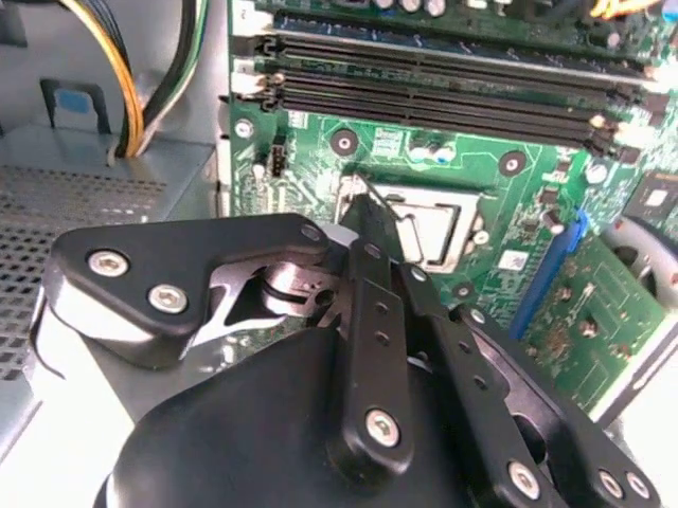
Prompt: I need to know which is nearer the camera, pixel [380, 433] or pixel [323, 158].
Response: pixel [380, 433]

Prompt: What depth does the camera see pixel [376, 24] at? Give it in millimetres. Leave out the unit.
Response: 152

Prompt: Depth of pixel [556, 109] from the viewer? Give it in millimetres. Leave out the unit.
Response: 166

